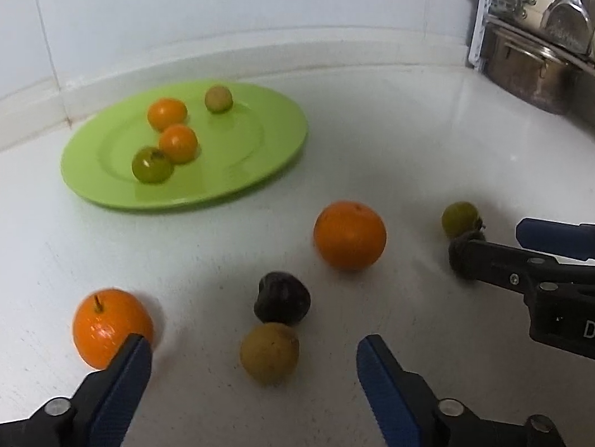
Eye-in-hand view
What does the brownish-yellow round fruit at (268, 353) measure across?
Approximately 2.7 centimeters.
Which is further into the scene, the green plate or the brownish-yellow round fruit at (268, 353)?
The green plate.
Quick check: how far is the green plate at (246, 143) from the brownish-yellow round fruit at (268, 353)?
Approximately 19.4 centimeters.
